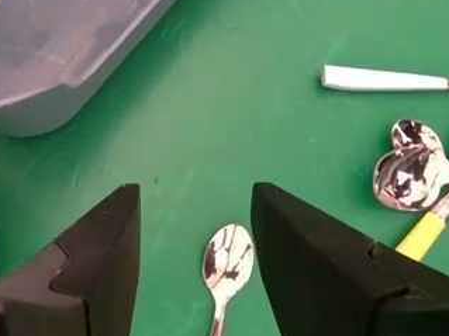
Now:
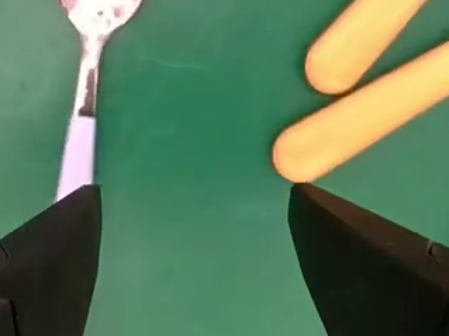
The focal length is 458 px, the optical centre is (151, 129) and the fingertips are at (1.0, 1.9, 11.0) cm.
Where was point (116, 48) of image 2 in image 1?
[234, 304]
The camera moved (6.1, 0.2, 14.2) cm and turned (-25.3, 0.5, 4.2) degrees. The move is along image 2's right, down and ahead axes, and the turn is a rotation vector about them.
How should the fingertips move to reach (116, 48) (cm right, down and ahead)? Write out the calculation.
Same point in image 1: (234, 304)
Lens distortion: small
Without the rotation = (234, 304) rotated by (25.3, -0.5, -4.2) degrees = (230, 88)
Shift in x = 230 - 116 = 114 px
Pixels from centre = 230 - 151 = 79 px
Depth = (focal length · move right - pixels from centre · move ahead) / shift = (458 · 6.1 - 79 · 14.2) / 114 = (2793.8 - 1121.8) / 114 = 1672 / 114 = 14.7 cm
Right of the camera = (x - centre x) · depth / focal length = (116 - 151) · 14.7 / 458 = -1.1 cm
Down from the camera = (y - centre y) · depth / focal length = (48 - 129) · 14.7 / 458 = -2.6 cm
From the fingertips = (right, down, depth) - fingertips = (-1.1, -2.6, 14.7) - (1.0, 1.9, 11.0) = (-2.1, -4.5, 3.7) cm
Between the fingers? no
